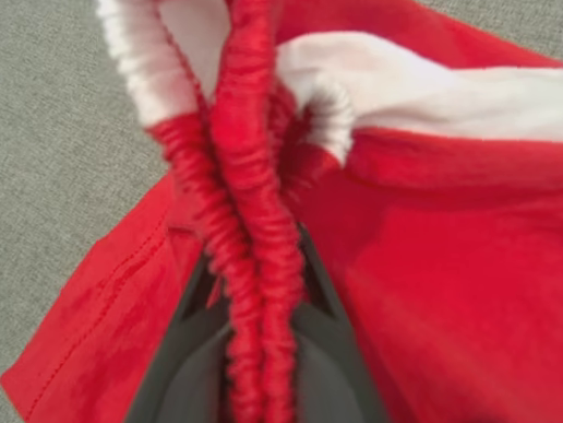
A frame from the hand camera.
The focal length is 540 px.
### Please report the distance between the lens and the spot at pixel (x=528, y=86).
146 mm

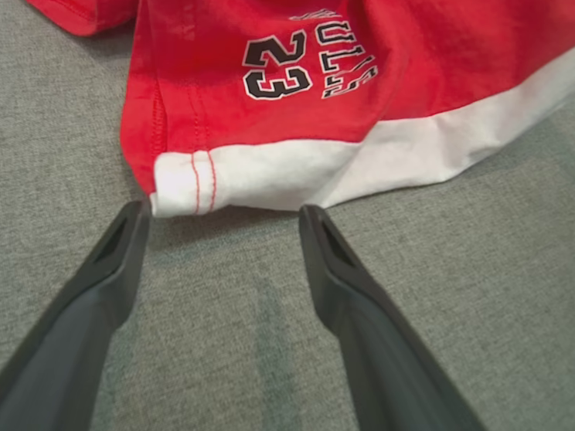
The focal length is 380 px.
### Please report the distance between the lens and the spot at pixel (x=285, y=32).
157 mm

